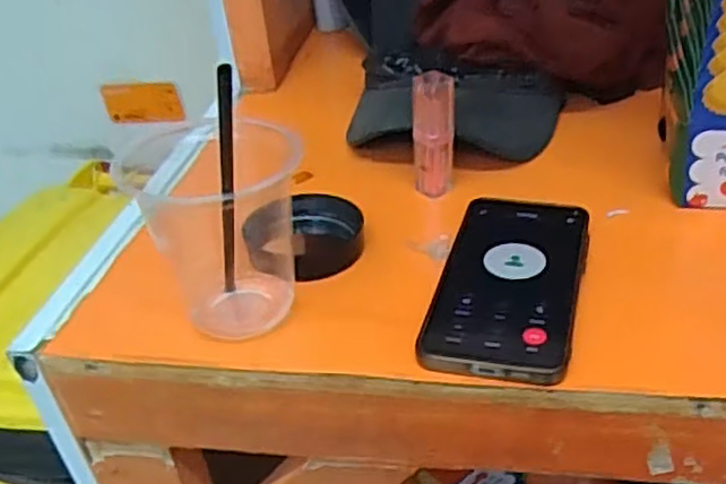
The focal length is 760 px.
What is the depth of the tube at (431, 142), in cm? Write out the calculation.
Opposite edges: (433, 70), (433, 197)
True size across the line of sight ≈ 8.6 cm
Size in pixels = 197 - 70 = 127 px
Depth = focal length × true size / size in pixels = 760 × 8.6 / 127 = 51.5 cm
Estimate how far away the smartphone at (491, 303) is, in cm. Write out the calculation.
Opposite edges: (518, 201), (488, 378)
True size across the line of sight ≈ 10.6 cm
Size in pixels = √((518 - 488)² + (378 - 201)²) = 180 px
Depth = focal length × true size / size in pixels = 760 × 10.6 / 180 = 44.8 cm
